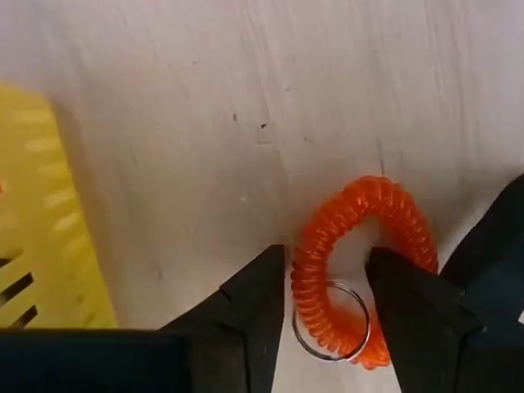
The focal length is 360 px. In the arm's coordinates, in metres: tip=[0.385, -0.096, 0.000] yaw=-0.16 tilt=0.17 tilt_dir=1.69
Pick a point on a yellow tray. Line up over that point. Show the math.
Yellow tray: at (6, 206)
Going straight down, the gripper lands at: (327, 260)
Gap right in the image ≈ -0.070 m
Gap up in the image ≈ 0.024 m
Image right, in the arm's axes = (cos(yaw), sin(yaw)) = (cos(-0.16), sin(-0.16)) = (0.987, -0.159)
Image up, in the arm's axes = (-sin(yaw), cos(yaw)) = (0.159, 0.987)
Move = gap right · image right + gap up · image up = -0.070 · (0.987, -0.159) + 0.024 · (0.159, 0.987) = (-0.065, 0.035) m
Target = tip + move = (0.385, -0.096) + (-0.065, 0.035) = (0.320, -0.061) m
Length of the move = √((-0.065)² + 0.035²) = 0.074 m
Lined up already (within 0.02 m)? 0.074 ≥ 0.02, so no
